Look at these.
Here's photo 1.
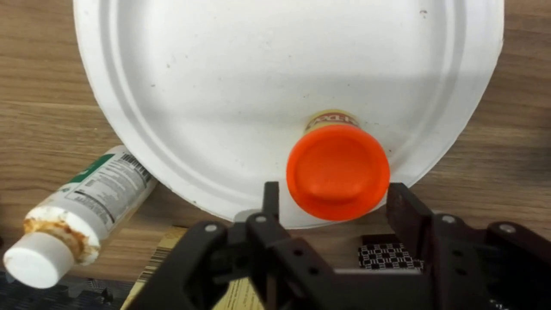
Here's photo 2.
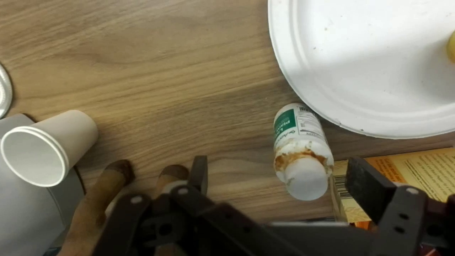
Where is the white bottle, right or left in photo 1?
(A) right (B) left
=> B
